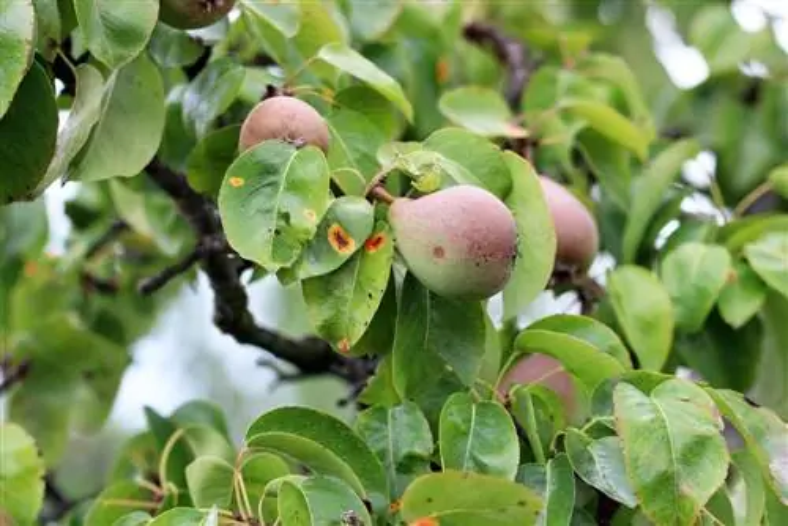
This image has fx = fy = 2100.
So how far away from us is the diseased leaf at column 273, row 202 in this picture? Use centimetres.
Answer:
about 93.9 centimetres
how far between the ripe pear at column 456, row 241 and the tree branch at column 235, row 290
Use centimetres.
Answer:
about 26.3 centimetres
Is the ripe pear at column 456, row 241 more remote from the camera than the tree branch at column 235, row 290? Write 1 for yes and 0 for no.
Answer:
0
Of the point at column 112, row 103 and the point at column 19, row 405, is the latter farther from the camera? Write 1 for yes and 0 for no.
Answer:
1
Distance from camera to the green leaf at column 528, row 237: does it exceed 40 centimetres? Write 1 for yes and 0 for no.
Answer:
1
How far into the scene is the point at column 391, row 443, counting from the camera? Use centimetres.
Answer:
about 97.5 centimetres
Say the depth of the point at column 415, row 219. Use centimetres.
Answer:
about 92.9 centimetres
